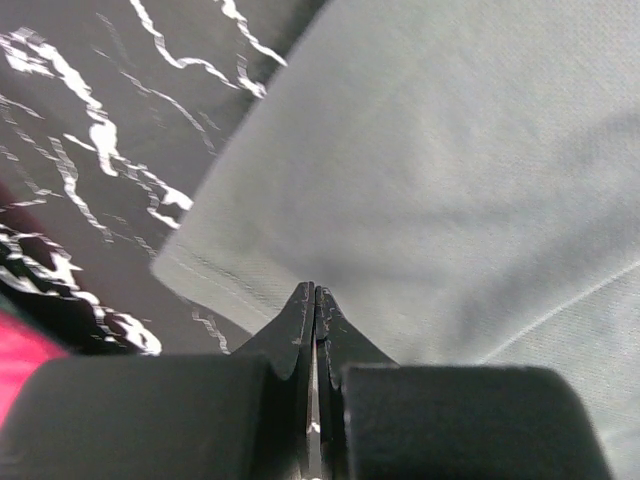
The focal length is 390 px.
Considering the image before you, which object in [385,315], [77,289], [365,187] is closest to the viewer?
[365,187]

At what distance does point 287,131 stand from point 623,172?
104mm

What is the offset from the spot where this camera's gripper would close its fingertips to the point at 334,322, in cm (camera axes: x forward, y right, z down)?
(-4.7, 0.5, 0.1)

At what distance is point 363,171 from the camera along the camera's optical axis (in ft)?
0.439

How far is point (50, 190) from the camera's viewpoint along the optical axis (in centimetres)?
17.3

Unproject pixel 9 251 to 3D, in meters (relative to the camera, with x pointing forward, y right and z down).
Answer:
(0.200, -0.162, 0.004)

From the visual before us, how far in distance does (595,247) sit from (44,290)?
0.254 metres

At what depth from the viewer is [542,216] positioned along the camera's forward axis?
0.126 m

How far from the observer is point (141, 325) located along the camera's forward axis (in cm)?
20.3

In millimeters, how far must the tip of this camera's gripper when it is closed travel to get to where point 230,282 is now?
41

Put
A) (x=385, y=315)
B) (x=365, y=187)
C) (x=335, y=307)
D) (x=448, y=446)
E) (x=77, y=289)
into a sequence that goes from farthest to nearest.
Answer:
(x=77, y=289) → (x=385, y=315) → (x=365, y=187) → (x=335, y=307) → (x=448, y=446)

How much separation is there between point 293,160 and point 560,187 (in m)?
0.087

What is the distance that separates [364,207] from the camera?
14.0cm

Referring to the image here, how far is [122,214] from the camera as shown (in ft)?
0.555

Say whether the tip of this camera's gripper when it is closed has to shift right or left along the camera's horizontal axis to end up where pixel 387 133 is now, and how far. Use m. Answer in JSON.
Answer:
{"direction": "right", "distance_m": 0.023}

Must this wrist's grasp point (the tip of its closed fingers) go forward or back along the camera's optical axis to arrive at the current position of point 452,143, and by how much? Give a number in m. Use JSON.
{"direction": "back", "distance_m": 0.027}

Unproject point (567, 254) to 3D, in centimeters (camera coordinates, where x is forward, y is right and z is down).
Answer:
(13.0, 8.3, 0.4)

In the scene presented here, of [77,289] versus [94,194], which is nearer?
[94,194]

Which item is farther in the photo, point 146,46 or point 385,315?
point 385,315

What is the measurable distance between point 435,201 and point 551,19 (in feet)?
0.192

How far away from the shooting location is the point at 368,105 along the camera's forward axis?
0.123 m

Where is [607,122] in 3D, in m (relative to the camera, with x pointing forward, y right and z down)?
(0.109, 0.081, -0.034)

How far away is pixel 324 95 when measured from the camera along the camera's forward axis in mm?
125

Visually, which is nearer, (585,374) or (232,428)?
(232,428)

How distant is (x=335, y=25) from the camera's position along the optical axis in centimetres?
11.4

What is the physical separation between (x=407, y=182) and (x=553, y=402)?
10.6 cm

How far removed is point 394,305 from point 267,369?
125 mm
